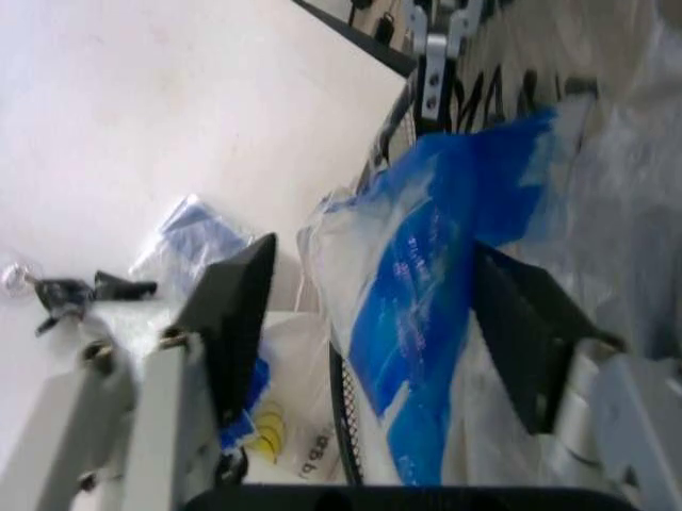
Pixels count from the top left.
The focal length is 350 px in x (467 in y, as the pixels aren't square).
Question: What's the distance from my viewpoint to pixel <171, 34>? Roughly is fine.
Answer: It's 52 centimetres away.

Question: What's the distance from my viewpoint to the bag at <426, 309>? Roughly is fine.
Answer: It's 12 centimetres away.

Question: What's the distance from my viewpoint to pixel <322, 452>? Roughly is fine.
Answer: It's 40 centimetres away.

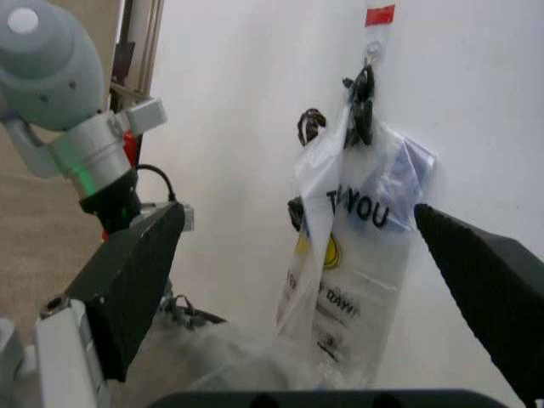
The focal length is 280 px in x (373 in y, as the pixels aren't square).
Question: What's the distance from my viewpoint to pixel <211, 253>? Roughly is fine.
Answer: It's 73 centimetres away.

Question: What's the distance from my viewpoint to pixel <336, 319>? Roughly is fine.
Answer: It's 51 centimetres away.

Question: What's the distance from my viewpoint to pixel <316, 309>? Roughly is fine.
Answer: It's 54 centimetres away.

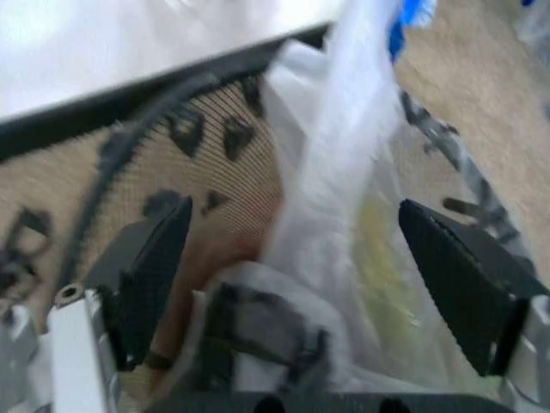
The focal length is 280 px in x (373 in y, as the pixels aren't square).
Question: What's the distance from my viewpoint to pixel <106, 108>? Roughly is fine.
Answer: It's 41 centimetres away.

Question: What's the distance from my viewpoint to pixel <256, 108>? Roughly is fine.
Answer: It's 49 centimetres away.

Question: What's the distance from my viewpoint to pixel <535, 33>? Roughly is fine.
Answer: It's 66 centimetres away.

